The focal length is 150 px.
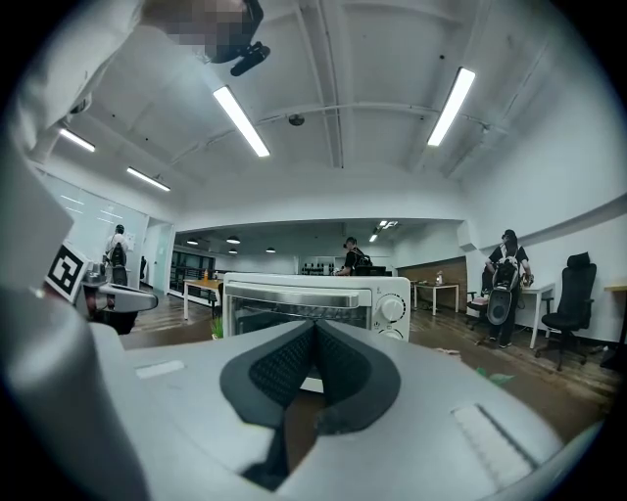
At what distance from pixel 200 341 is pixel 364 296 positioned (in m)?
0.595

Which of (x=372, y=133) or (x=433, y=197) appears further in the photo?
(x=433, y=197)

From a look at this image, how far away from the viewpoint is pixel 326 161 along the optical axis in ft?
9.710

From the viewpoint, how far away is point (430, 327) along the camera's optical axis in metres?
2.237

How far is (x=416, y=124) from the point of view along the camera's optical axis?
5.569 ft

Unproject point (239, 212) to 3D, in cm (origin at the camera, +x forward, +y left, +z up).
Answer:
(320.6, 180.6, 83.8)

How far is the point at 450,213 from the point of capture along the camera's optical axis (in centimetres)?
234.1

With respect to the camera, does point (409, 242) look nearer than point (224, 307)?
No

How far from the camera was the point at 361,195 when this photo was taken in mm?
2783

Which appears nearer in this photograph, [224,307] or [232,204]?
[224,307]

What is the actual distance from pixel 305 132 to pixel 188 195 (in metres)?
4.049

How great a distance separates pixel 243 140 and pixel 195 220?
8.735ft

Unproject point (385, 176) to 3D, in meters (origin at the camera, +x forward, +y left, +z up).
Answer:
(2.728, -1.438, 1.490)

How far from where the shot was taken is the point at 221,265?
4.975 m

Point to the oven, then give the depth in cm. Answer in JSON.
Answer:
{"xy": [314, 303], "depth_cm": 23.7}

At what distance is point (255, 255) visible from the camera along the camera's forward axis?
15.850 feet

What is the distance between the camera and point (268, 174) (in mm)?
3176

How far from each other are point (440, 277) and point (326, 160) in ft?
13.446
